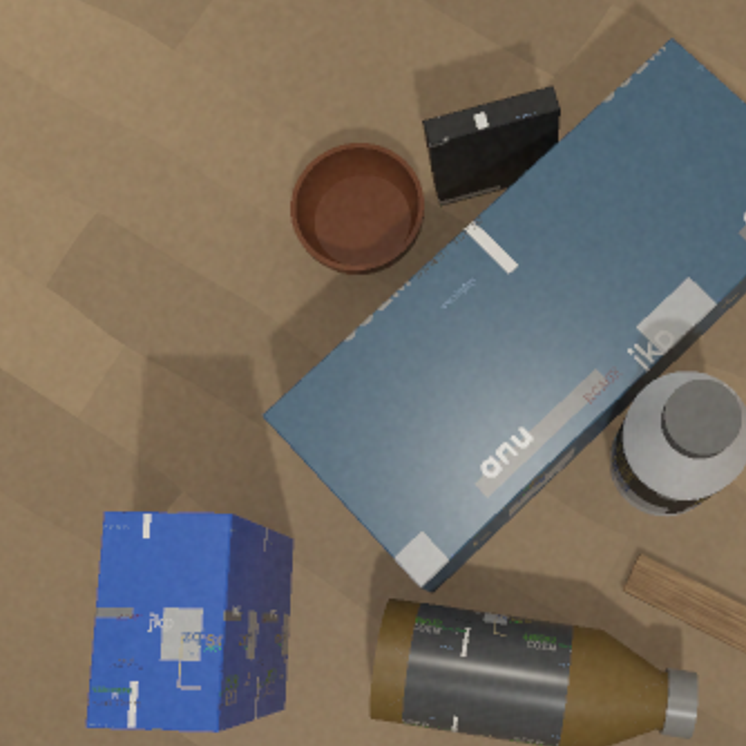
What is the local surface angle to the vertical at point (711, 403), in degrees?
90 degrees
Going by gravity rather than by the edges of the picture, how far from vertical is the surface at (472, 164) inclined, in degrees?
0 degrees
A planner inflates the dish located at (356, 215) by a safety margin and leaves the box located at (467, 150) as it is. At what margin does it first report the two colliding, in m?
0.007 m
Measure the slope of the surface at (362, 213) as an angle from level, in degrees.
0 degrees
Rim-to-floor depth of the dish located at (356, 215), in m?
0.022 m
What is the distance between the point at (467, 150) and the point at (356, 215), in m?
0.087 m
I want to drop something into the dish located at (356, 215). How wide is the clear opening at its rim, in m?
0.063 m
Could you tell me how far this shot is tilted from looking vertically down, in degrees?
14 degrees
